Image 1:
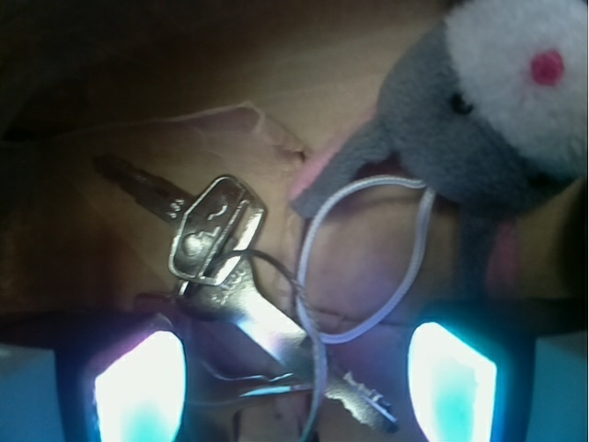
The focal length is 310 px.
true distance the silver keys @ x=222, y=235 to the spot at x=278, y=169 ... 2.2 cm
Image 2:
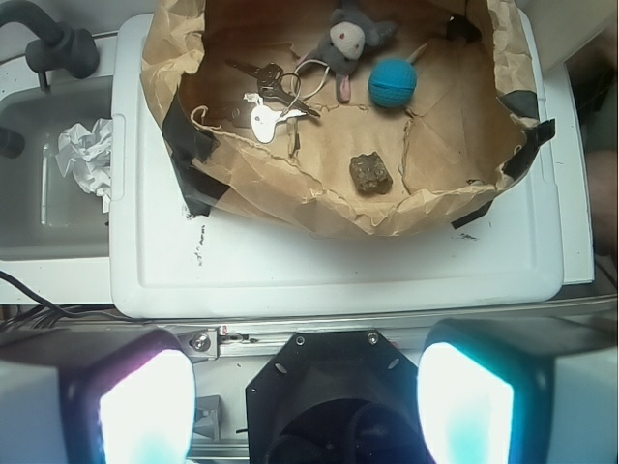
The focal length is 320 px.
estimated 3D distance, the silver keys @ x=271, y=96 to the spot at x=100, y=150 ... 18.6 cm
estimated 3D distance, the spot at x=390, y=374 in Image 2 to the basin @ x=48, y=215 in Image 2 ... 36.9 cm
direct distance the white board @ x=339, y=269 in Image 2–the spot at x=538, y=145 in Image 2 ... 16.9 cm
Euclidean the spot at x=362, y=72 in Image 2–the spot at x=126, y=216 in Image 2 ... 25.6 cm
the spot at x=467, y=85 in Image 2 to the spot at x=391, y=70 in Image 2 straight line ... 8.0 cm
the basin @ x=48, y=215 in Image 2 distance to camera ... 32.3 cm
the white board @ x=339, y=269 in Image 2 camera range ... 28.1 cm
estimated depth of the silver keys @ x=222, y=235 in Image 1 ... 8.0 cm
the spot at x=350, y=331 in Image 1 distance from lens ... 7.4 cm
